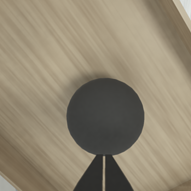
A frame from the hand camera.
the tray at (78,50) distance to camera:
7.1 inches
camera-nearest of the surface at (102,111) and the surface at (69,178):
the surface at (102,111)
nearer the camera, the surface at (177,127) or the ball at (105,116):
the ball at (105,116)
